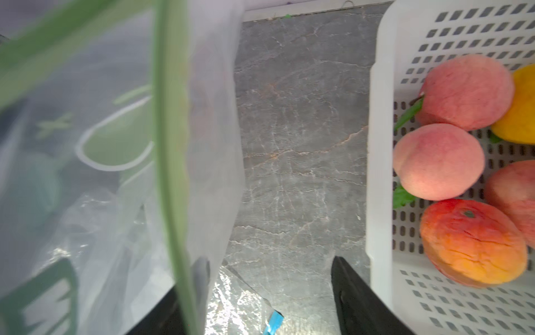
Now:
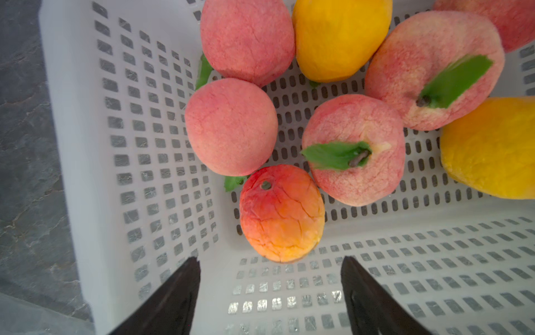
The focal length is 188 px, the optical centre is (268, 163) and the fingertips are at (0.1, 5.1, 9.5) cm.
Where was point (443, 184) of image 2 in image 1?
out of view
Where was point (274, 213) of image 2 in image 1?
[498, 238]
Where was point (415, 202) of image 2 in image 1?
out of view
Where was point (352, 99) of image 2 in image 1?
out of view
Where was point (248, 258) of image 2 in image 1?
[407, 271]
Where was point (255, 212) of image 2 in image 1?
[472, 232]
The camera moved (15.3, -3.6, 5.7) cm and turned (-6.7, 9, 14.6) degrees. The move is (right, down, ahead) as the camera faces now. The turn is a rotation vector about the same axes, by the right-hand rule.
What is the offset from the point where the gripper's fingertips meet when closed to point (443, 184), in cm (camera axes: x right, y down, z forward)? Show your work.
In image 1: out of view, so can't triangulate
Depth: about 17.4 cm
Right of the camera = (x - centre x) * depth / focal length = (443 - 268) * 17.4 / 188 = 16.2 cm
Down from the camera = (y - centre y) * depth / focal length = (184 - 163) * 17.4 / 188 = 1.9 cm
From the fingertips = (right, down, depth) - fingertips = (16.2, 1.9, 17.4) - (0.1, 5.1, 9.5) = (16.1, -3.2, 7.9) cm
Between the fingers? no
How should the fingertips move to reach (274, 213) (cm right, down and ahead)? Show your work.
In image 1: (498, 238)
Lens distortion: small
With the camera's turn undone = (498, 238) rotated by (6.7, -9, -14.6) degrees = (439, 158)
Disparity in x = 439 - 274 = 165 px
Pixels from centre = 439 - 268 = 171 px
Depth = (focal length * move right - pixels from centre * move ahead) / disparity = (188 * 15.3 - 171 * 5.7) / 165 = (2876.4 - 974.7) / 165 = 1901.7 / 165 = 11.5 cm
Right of the camera: about 0.4 cm
Down from the camera: about 2.9 cm
From the fingertips = (right, down, depth) - fingertips = (0.4, 2.9, 11.5) - (0.1, 5.1, 9.5) = (0.3, -2.2, 2.0) cm
Between the fingers? no
